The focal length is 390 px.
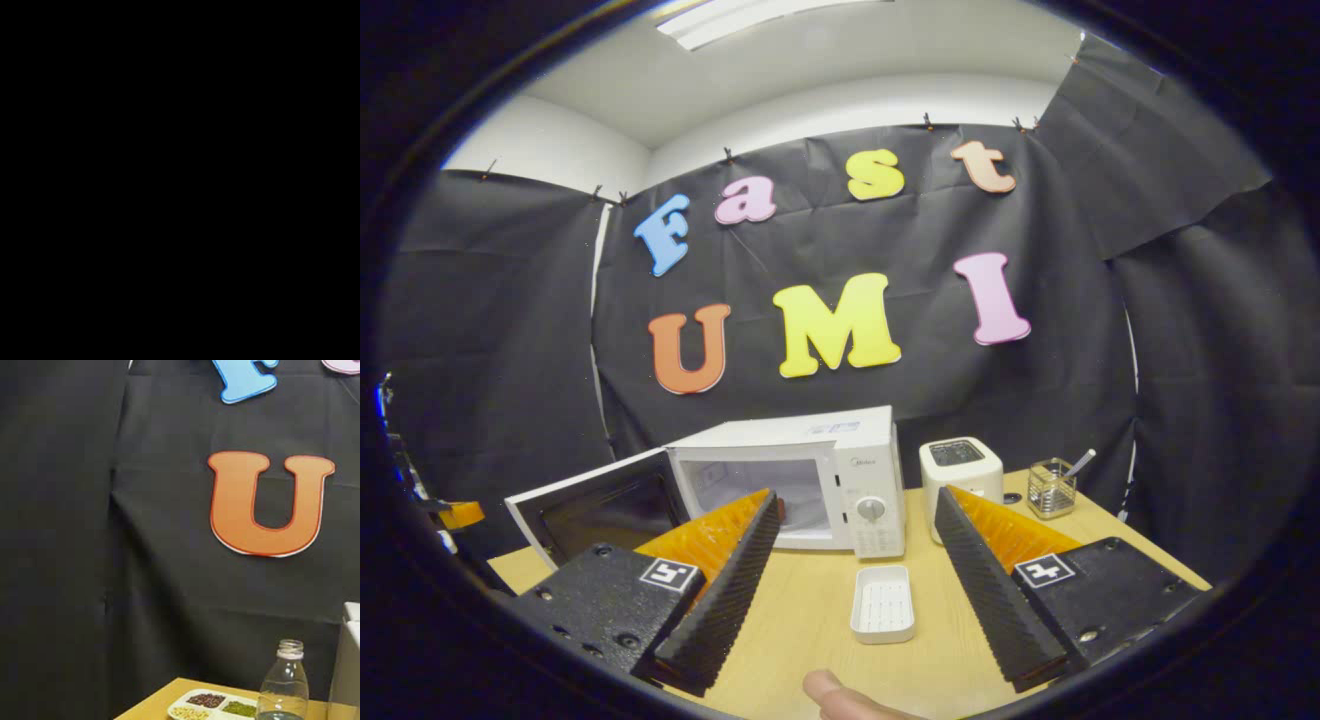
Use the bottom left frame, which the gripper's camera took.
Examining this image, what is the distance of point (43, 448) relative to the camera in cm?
81.0

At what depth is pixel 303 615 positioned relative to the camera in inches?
32.50

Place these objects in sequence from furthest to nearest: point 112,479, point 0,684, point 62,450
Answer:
point 112,479 > point 62,450 > point 0,684

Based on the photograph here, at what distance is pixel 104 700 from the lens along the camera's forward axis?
90.8 centimetres

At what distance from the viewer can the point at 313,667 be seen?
0.793 metres

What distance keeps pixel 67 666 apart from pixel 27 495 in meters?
0.459

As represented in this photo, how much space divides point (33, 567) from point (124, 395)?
593 mm

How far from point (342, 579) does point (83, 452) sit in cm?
70.1

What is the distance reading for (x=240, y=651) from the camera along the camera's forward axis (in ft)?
2.815

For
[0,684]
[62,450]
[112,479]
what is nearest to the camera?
[0,684]

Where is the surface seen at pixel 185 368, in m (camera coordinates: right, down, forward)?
(0.001, -0.583, 1.026)

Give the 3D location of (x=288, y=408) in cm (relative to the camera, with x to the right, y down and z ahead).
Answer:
(27.4, -40.7, 93.2)

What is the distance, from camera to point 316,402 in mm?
910

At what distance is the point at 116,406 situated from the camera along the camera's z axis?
3.140 feet

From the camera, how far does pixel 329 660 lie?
2.571 feet

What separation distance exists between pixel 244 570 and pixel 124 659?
1.334 ft

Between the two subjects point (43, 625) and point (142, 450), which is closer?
point (43, 625)

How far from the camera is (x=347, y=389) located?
88.6 centimetres

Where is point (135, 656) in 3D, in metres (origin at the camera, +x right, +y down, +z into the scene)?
(-0.119, 0.332, 0.926)

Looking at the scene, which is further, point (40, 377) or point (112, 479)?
point (112, 479)

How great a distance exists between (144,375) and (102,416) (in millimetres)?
231

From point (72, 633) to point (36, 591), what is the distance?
14.8 cm

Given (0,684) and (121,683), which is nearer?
(0,684)
